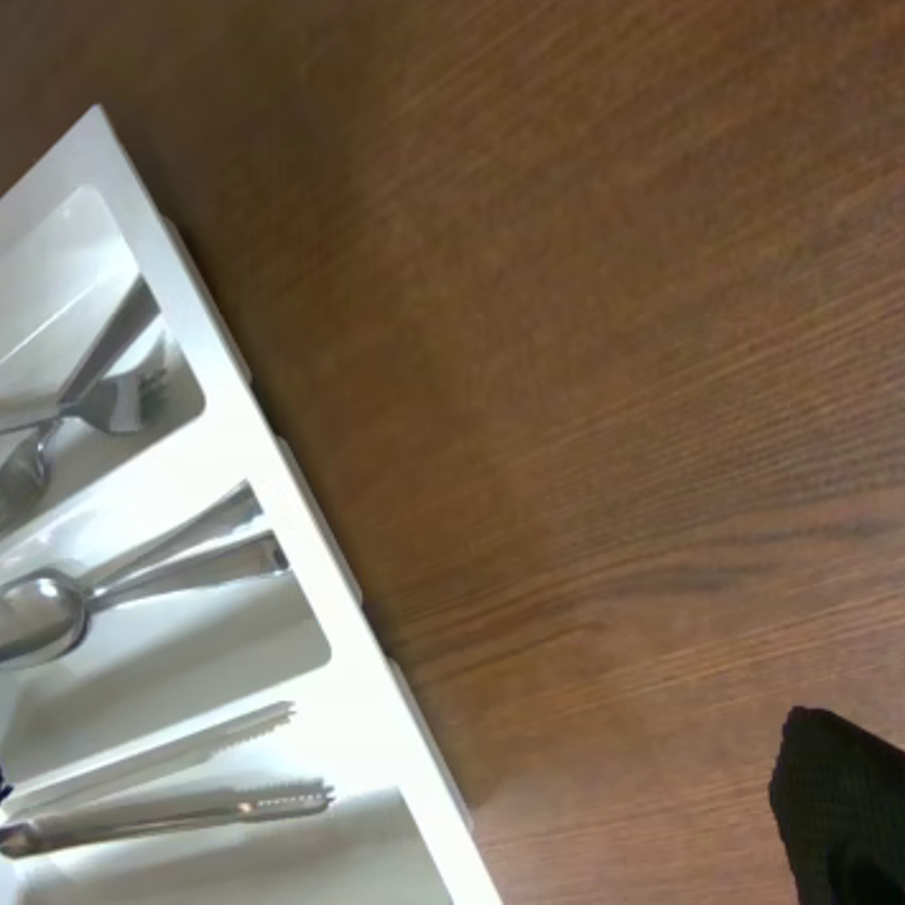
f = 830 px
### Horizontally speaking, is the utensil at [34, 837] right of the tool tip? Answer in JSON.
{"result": false}

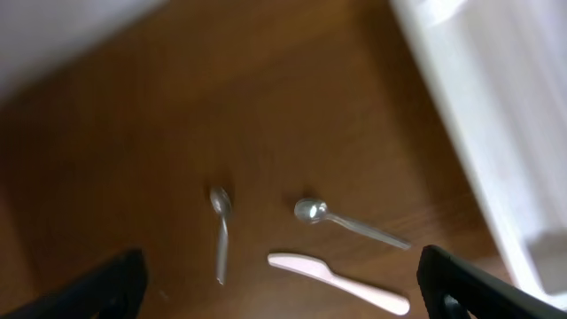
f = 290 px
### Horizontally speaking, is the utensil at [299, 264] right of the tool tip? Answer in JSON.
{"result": true}

